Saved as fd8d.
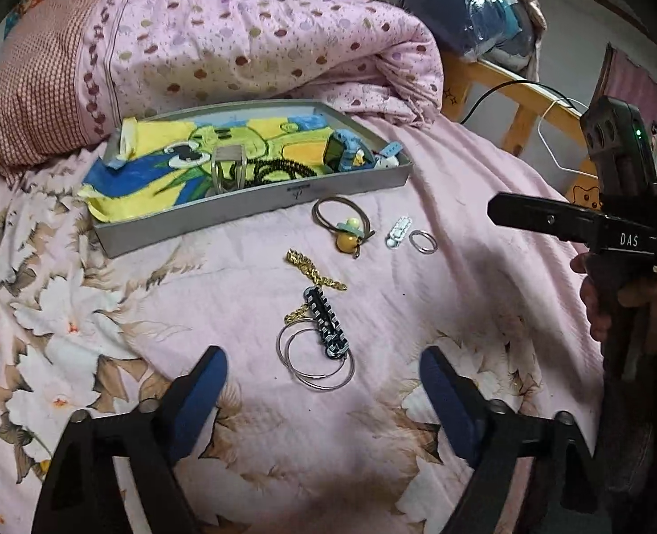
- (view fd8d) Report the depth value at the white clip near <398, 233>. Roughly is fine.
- approx. 26 centimetres
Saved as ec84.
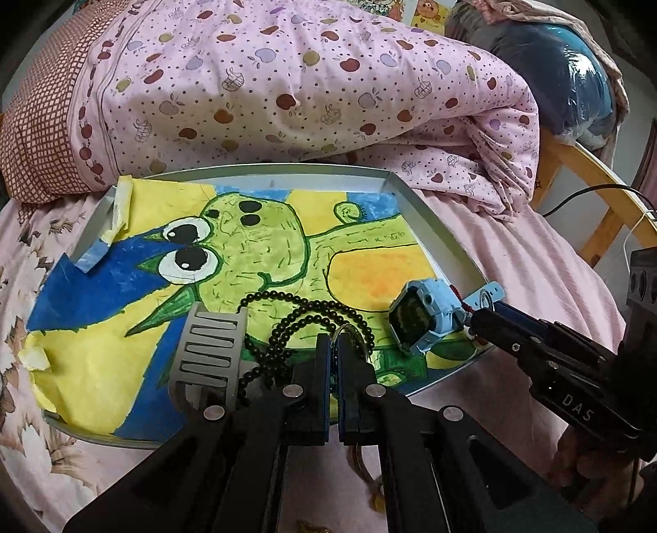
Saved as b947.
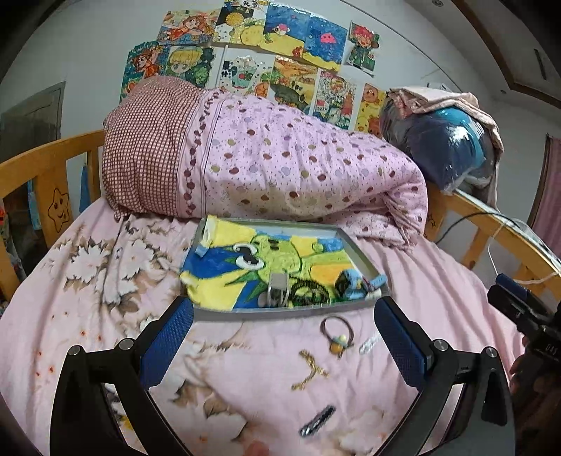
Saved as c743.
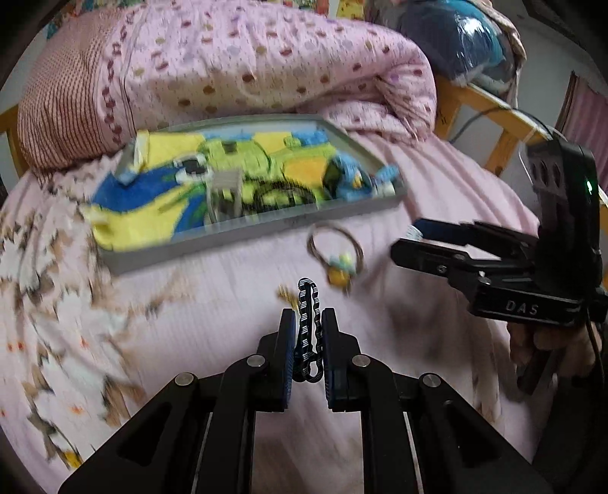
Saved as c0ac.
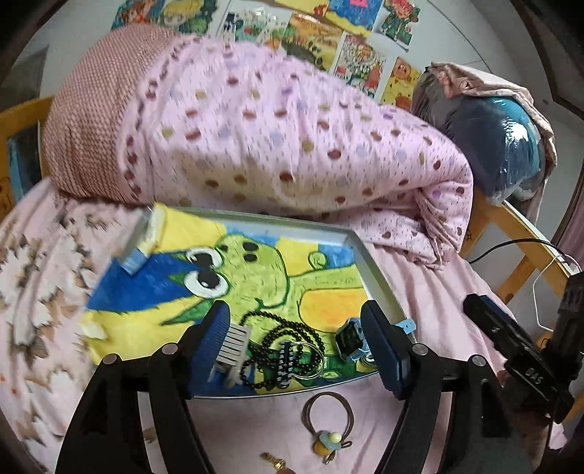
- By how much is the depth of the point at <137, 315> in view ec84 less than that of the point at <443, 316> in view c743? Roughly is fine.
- 4 centimetres
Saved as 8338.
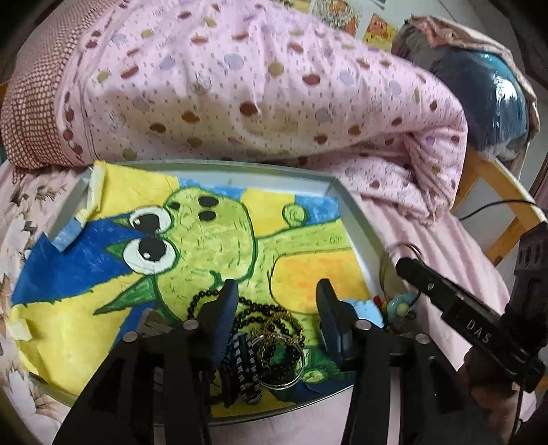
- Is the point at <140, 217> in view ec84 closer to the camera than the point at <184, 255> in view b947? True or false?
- true
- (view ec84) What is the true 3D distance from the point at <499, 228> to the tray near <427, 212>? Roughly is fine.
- approx. 16 centimetres
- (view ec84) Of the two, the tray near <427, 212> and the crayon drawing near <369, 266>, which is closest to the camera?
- the crayon drawing
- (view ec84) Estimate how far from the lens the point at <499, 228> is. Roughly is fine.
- approx. 31 centimetres
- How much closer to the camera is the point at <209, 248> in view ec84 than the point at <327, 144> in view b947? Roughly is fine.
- 29 centimetres
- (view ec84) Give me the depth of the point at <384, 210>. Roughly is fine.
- approx. 29 centimetres
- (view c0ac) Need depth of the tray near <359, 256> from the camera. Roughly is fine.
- approx. 37 centimetres
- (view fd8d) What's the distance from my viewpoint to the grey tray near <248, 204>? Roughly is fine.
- approx. 22 centimetres
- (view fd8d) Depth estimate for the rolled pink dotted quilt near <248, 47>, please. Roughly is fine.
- approx. 29 centimetres
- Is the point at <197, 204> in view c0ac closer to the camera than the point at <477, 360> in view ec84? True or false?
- false
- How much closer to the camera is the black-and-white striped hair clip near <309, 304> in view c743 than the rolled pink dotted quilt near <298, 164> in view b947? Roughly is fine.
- 34 centimetres
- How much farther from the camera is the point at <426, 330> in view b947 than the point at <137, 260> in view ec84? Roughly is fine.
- 13 centimetres
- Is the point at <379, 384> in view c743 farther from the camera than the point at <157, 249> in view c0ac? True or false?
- false
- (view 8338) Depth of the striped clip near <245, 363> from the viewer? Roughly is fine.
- approx. 12 centimetres
